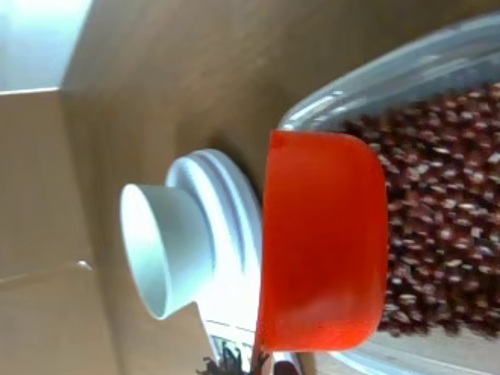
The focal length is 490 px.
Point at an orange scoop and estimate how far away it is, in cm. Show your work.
Position in the image: (325, 198)
Edges: (319, 349), (330, 134)
Span in the image = sqrt((330 - 319)**2 + (349 - 134)**2) = 215 px
Actual span ~ 5.6 cm
Distance = focal length * actual span / span in the image = 490 * 5.6 / 215 = 12.8 cm
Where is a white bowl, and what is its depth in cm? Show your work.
Position in the image: (164, 222)
Edges: (153, 185), (182, 305)
Span in the image = sqrt((182 - 153)**2 + (305 - 185)**2) = 123 px
Actual span ~ 10.0 cm
Distance = focal length * actual span / span in the image = 490 * 10.0 / 123 = 39.8 cm
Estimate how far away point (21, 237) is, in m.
1.110
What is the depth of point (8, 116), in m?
1.128
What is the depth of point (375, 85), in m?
0.172
